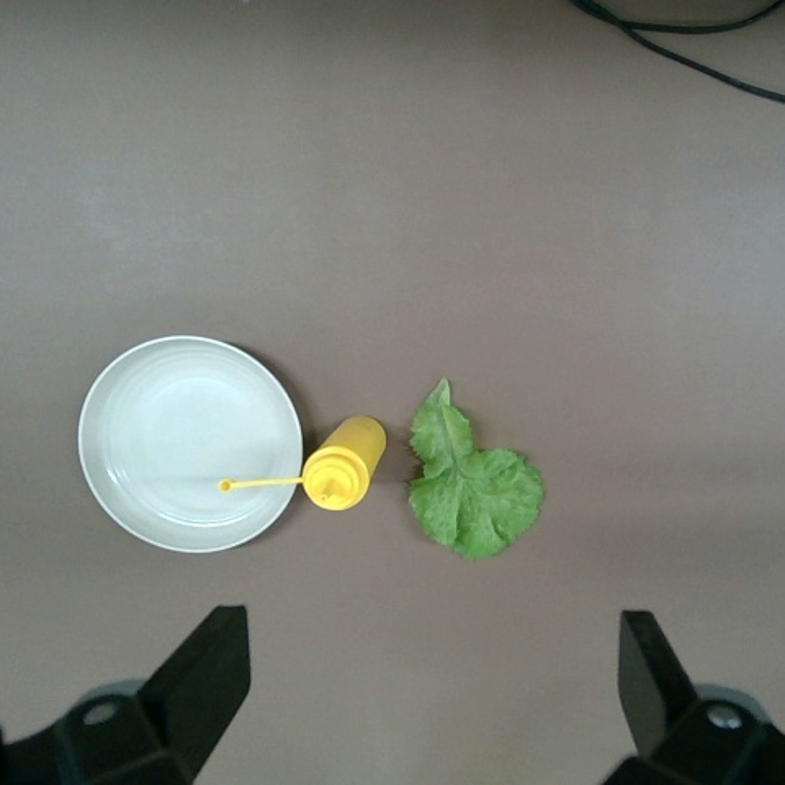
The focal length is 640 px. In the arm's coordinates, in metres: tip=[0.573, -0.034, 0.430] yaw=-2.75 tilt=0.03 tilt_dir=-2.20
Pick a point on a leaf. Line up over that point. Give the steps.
Leaf: at (475, 488)
Spot straight below the gripper: (452, 416)
Error right in the picture ≈ 0.020 m
Error up in the picture ≈ -0.068 m
Picture right, in the arm's axes = (cos(yaw), sin(yaw)) = (cos(-2.75), sin(-2.75)) = (-0.924, -0.382)
Picture up, in the arm's axes = (-sin(yaw), cos(yaw)) = (0.382, -0.924)
Move = error right × picture right + error up × picture up = 0.020 × (-0.924, -0.382) + (-0.068) × (0.382, -0.924) = (-0.044, 0.055) m
Target = tip + move = (0.573, -0.034) + (-0.044, 0.055) = (0.529, 0.021) m
Length of the move = √((-0.044)² + 0.055²) = 0.070 m
Lined up already (within 0.02 m)? 0.070 ≥ 0.02, so no
